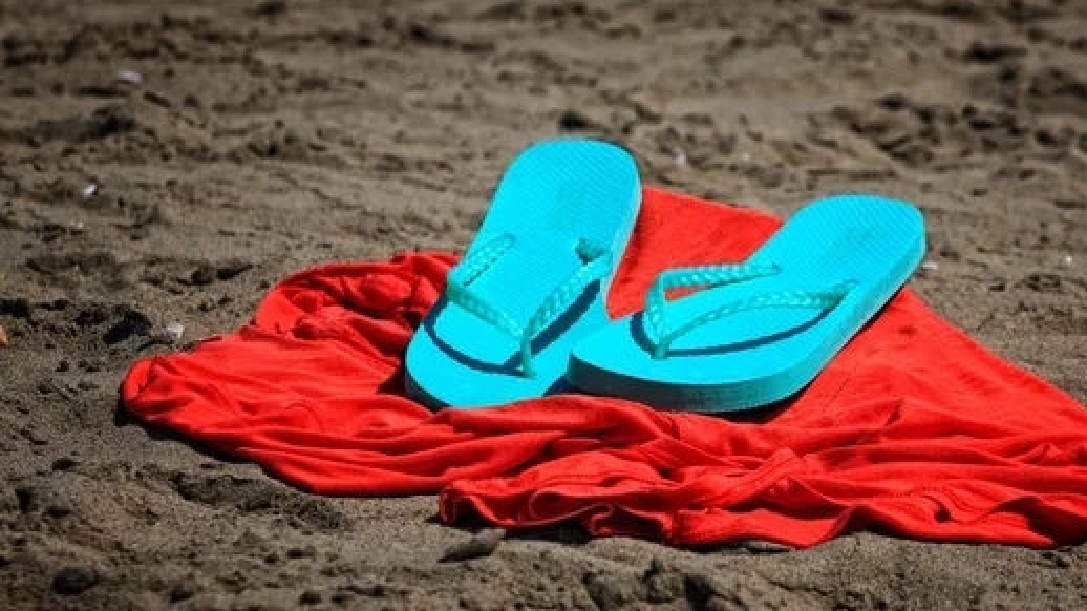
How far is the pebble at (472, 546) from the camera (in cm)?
210.2
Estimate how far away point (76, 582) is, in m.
1.986
